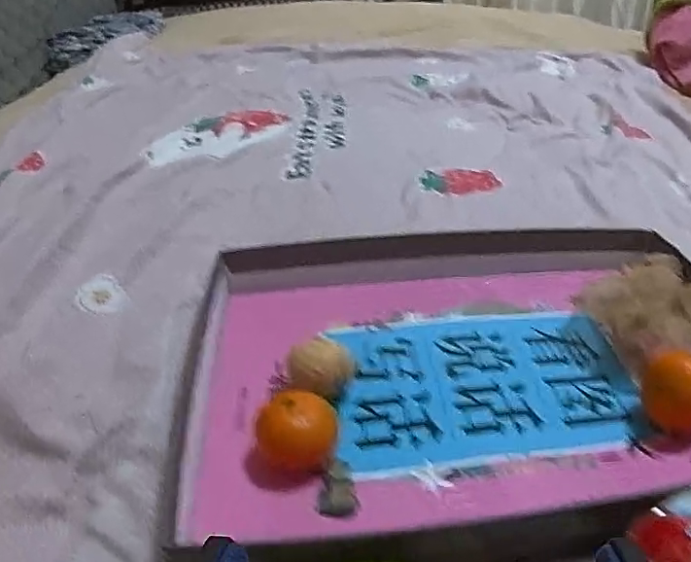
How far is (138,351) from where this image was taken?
33.6 cm

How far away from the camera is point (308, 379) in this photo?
0.285 meters

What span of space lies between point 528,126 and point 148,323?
0.488 metres

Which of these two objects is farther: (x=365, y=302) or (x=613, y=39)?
(x=613, y=39)

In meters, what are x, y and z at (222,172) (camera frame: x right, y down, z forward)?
(-0.115, -0.102, 0.546)

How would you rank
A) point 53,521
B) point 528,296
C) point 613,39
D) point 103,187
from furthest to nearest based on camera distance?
point 613,39
point 103,187
point 528,296
point 53,521

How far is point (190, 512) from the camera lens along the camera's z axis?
0.231 metres

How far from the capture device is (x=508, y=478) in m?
0.243

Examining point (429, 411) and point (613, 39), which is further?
point (613, 39)

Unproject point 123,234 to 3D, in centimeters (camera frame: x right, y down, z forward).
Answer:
(-17.4, -4.1, 45.0)

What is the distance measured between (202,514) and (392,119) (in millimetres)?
520

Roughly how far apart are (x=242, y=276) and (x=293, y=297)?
38 mm

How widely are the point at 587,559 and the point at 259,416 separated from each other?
151mm

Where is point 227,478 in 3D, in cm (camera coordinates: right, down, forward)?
(-5.4, 8.6, 25.5)

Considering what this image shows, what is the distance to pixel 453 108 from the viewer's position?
2.290ft

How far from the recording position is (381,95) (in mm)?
731

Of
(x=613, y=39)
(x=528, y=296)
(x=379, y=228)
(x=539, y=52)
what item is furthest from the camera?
(x=613, y=39)

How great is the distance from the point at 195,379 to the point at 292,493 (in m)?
0.078

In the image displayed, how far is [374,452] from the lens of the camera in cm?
26.4

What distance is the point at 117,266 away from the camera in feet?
1.351

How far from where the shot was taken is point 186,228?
1.511 feet

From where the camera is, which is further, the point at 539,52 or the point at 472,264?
the point at 539,52

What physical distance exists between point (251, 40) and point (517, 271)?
3.149 ft
